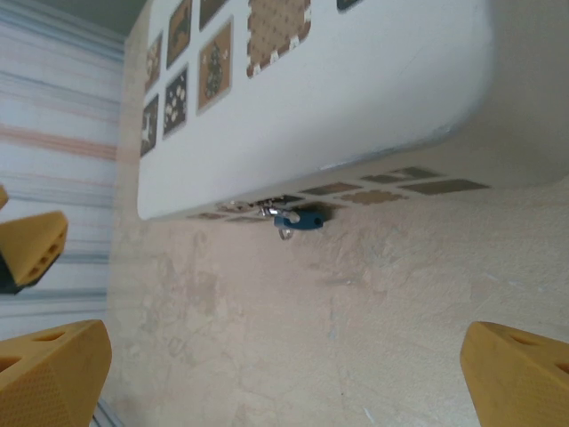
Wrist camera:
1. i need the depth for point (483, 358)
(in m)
Roughly 0.085 m
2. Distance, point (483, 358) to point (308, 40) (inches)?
Roughly 4.2 in
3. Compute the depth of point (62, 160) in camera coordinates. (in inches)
Roughly 27.6 in
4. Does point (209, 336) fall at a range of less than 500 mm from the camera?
Yes
